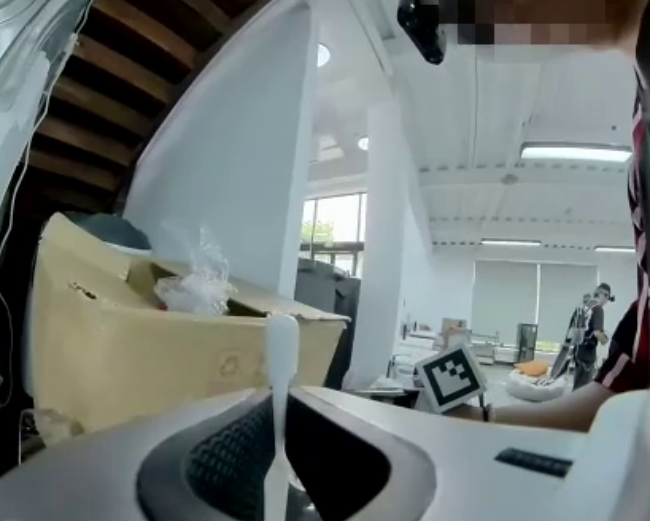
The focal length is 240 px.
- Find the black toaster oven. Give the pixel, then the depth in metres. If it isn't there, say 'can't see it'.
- can't see it
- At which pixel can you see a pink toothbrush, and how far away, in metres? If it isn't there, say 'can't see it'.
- can't see it
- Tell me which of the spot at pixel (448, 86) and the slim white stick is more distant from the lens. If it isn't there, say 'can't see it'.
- the spot at pixel (448, 86)
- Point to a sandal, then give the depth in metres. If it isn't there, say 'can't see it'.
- can't see it
